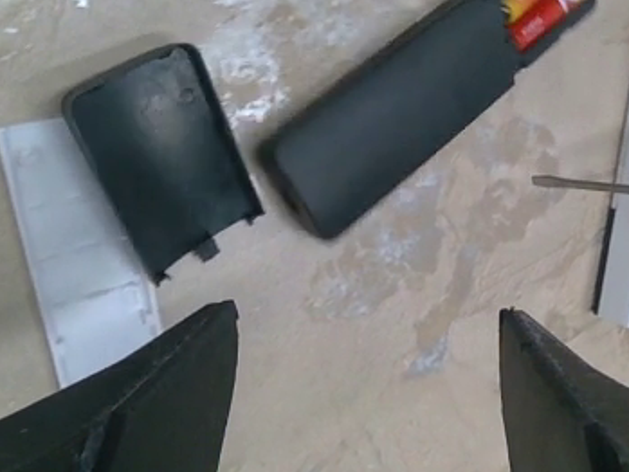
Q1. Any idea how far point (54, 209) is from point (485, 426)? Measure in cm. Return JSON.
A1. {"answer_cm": 19.8}

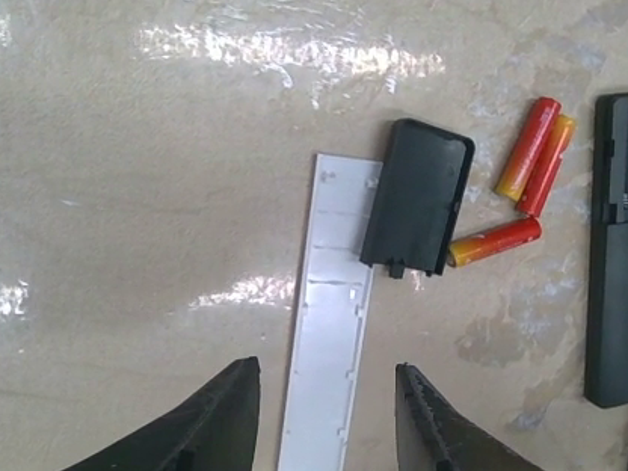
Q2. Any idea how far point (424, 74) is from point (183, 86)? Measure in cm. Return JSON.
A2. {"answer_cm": 8.9}

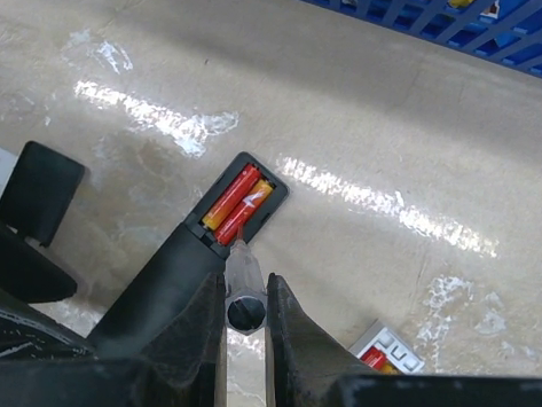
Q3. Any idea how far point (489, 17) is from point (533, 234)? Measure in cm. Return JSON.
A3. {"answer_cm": 12.3}

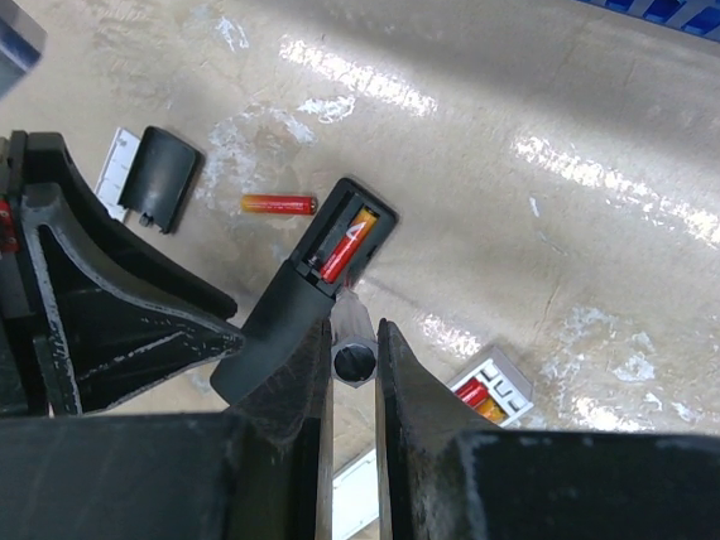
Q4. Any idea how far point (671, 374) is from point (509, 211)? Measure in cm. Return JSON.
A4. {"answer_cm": 10.3}

